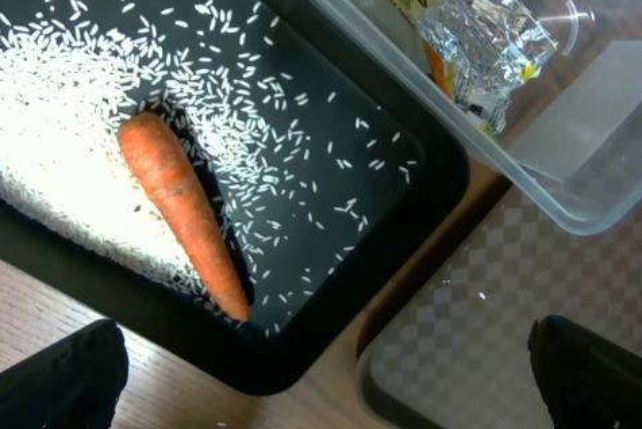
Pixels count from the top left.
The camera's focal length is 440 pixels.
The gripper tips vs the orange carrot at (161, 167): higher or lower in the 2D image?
lower
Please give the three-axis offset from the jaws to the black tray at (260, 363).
left by 0.041 meters, down by 0.155 meters, forward by 0.133 meters
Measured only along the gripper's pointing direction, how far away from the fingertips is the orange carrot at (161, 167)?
0.132 meters
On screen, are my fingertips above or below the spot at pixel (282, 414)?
above
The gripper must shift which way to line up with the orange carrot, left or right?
left
